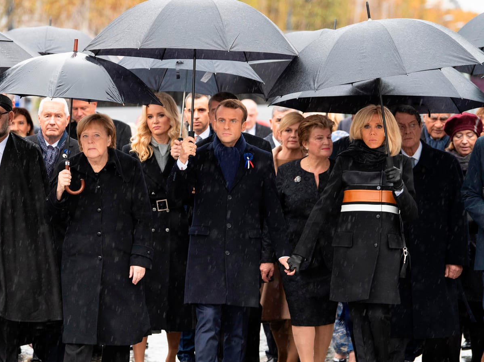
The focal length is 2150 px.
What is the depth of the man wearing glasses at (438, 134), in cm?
2087.5
